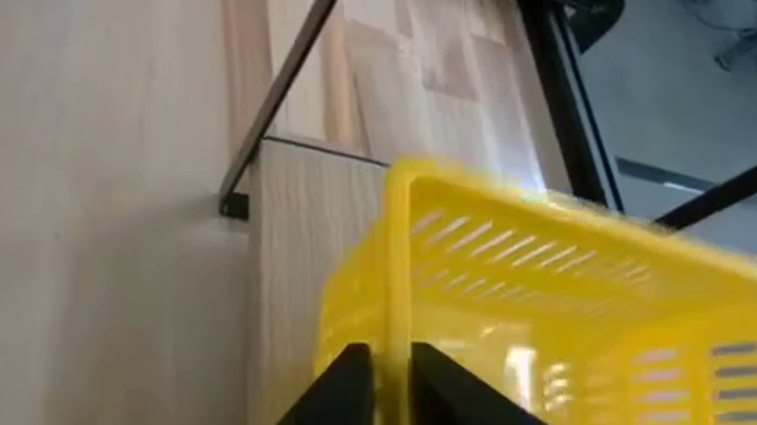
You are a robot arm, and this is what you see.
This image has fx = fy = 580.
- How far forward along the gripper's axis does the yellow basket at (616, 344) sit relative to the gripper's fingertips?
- 8.5 cm
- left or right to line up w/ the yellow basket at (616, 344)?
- right
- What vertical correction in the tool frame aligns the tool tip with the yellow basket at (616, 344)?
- 3.7 cm down
